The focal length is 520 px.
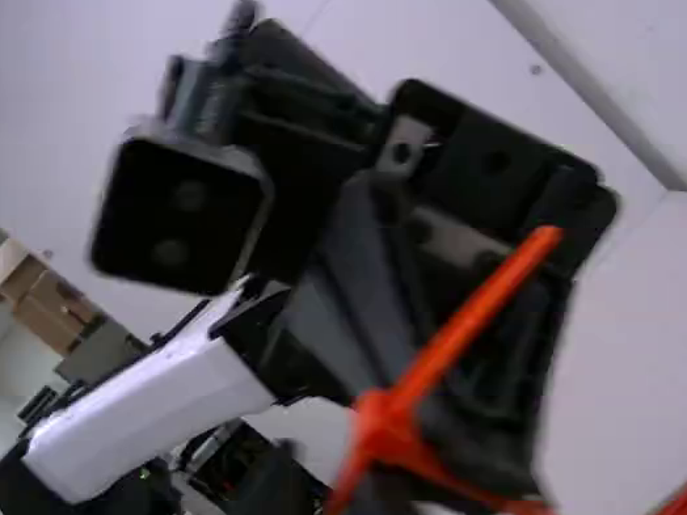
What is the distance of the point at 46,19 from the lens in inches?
29.19

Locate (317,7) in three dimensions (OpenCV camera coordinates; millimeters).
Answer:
(-38, -369, 767)

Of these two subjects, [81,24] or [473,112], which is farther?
[81,24]

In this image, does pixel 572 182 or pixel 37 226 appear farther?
pixel 37 226

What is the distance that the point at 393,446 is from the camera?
0.079m

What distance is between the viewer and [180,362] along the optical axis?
0.278 metres

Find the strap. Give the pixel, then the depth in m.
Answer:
[428,368], 0.089 m

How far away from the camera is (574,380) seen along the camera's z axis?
71.8 centimetres

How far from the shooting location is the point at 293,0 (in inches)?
30.04

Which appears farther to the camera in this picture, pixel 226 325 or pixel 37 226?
pixel 37 226

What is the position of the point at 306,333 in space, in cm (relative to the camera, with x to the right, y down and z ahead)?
(-1.0, 2.1, 14.1)

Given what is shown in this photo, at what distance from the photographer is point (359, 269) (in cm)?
12.4

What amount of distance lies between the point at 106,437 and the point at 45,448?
0.148ft

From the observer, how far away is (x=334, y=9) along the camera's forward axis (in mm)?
770

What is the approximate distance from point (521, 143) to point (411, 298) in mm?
63

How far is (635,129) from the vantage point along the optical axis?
2.747ft

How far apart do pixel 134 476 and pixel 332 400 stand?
0.922 ft

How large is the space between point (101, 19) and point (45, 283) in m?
2.307
